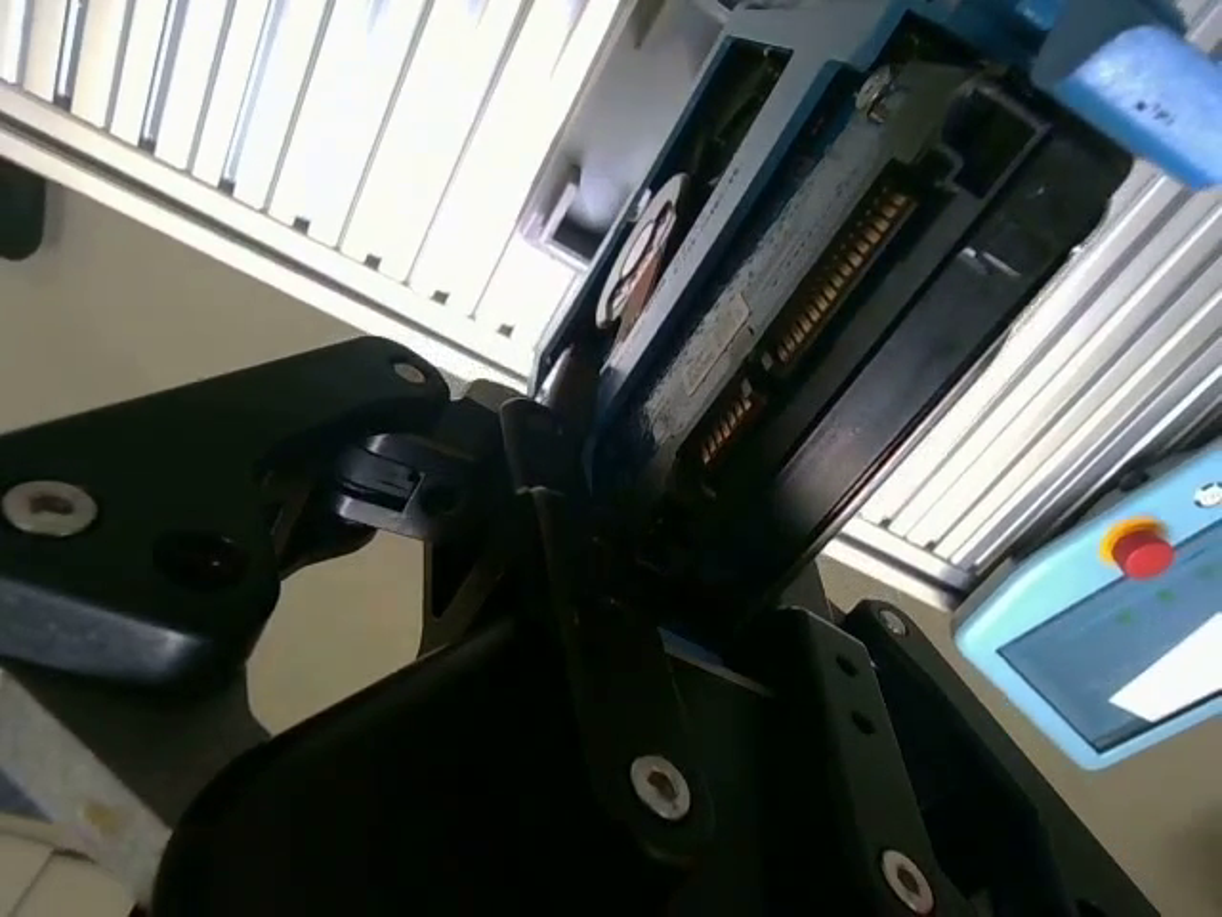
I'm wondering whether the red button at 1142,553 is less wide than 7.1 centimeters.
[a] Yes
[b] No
a

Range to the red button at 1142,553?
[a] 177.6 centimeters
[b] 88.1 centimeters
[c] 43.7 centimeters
c

